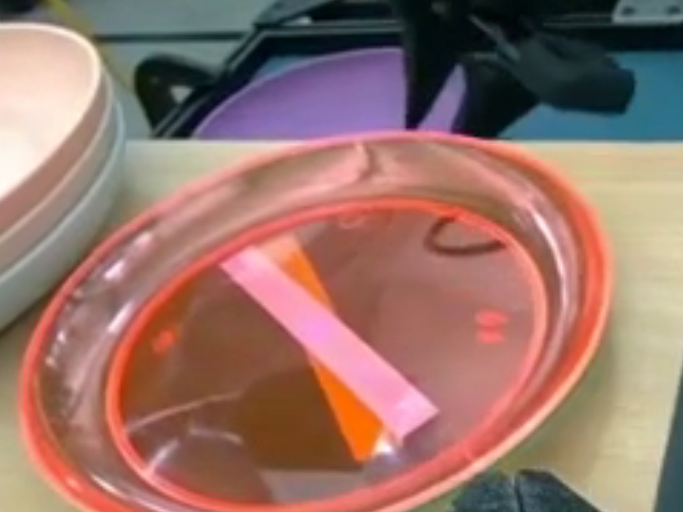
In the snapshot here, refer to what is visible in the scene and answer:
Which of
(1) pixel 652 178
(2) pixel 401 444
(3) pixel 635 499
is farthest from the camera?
(1) pixel 652 178

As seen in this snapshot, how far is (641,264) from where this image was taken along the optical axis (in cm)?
24.7

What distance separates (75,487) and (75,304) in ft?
0.224

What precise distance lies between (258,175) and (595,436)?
0.467 feet

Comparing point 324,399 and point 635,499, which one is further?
point 324,399

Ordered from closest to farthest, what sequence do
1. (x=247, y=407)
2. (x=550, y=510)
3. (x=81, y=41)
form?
(x=550, y=510) → (x=247, y=407) → (x=81, y=41)

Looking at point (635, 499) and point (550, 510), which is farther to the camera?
point (635, 499)

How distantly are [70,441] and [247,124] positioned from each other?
44.1 centimetres

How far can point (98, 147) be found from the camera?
304 mm

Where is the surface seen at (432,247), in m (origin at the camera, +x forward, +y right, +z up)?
(0.266, 0.026, 0.002)

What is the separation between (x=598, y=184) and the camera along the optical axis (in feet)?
0.920

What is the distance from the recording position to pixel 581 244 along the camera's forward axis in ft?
0.771

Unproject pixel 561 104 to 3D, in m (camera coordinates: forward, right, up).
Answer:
(0.418, 0.099, 0.067)

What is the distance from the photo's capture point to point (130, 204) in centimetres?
33.5

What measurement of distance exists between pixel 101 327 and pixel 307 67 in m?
0.459

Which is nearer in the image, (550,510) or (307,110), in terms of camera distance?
(550,510)

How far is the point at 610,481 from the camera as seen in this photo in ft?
0.633

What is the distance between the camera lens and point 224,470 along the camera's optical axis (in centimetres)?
22.0

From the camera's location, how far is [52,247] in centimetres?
28.2

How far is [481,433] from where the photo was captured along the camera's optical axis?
7.97 inches

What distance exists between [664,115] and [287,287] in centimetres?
37.3

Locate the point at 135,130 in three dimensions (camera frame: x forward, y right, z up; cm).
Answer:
(73.8, -15.4, 9.3)

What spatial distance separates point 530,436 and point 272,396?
6.8cm
